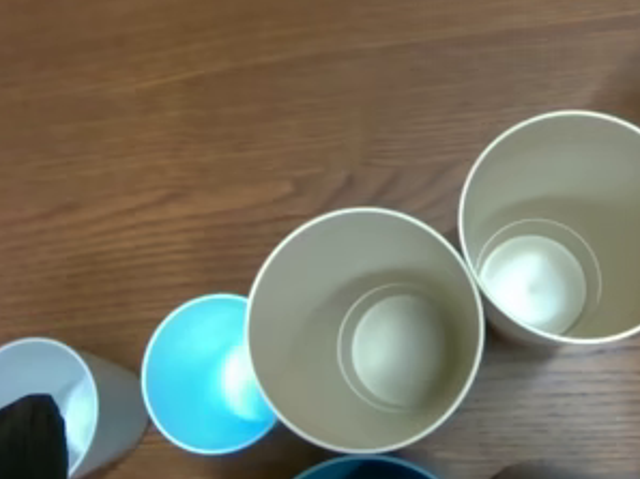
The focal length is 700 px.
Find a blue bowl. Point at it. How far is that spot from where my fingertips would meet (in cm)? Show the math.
Where the fingertips would meet: at (406, 431), depth ≈ 9.5 cm
Blue bowl: at (211, 415), depth ≈ 37.0 cm
Forward = object depth − fingertip depth = 37.0 − 9.5 = 27.5 cm
Right of the fingertips ≈ -10.6 cm
Down from the fingertips ≈ 8.9 cm
Distance = √(forward² + right² + down²) = √(27.5² + (-10.6)² + 8.9²) = 30.8 cm
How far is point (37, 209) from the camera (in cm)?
46.8
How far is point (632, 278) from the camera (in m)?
0.32
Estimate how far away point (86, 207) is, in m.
0.47
